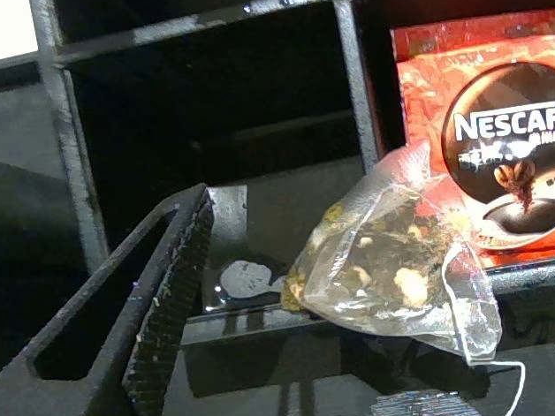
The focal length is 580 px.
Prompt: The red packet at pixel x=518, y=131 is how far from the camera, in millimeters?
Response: 158

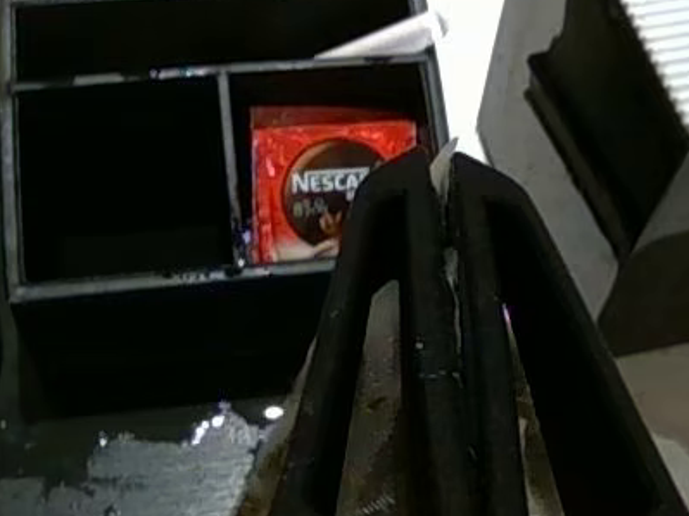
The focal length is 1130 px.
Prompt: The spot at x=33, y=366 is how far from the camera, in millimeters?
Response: 432

